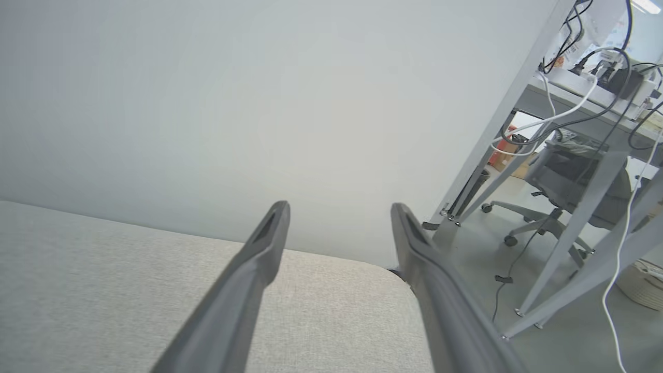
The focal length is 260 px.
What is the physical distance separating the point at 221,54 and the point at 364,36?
0.194 m

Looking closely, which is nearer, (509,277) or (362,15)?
(362,15)

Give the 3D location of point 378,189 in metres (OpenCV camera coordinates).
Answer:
(0.087, 0.009, 0.466)

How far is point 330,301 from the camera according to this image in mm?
356

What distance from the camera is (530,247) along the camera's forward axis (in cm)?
158.7

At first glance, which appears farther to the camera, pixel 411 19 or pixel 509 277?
pixel 509 277

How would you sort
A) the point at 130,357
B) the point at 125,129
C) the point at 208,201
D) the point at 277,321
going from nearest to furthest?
the point at 130,357 < the point at 277,321 < the point at 125,129 < the point at 208,201

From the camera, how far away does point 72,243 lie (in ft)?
1.013

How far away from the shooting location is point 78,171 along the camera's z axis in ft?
1.395

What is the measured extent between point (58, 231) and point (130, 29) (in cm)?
28.2

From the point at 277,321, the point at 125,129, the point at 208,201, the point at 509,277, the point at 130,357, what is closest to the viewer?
the point at 130,357

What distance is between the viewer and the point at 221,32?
1.071ft

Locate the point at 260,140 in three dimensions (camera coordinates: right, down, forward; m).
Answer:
(-0.111, -0.071, 0.403)

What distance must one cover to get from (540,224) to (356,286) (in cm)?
175.5

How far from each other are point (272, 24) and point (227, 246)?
31.7 cm

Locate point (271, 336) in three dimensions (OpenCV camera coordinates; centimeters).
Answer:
(-6.8, 17.3, 28.7)

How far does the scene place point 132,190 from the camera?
444 mm

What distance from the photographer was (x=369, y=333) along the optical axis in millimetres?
334

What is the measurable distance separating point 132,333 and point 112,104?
0.322 m

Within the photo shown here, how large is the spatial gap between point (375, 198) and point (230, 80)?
307mm

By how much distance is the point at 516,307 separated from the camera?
112.2 centimetres

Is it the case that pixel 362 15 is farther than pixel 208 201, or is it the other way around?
pixel 208 201

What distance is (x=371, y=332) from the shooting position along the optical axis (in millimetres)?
337
